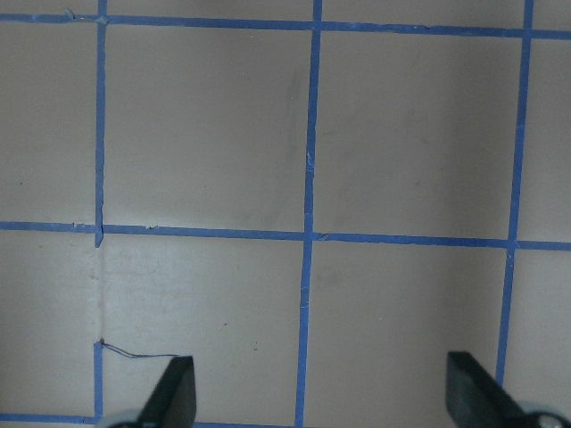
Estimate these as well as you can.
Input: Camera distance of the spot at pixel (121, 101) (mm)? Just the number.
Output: 476
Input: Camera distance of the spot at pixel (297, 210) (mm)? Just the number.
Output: 484
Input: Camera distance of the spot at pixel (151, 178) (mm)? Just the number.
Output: 483
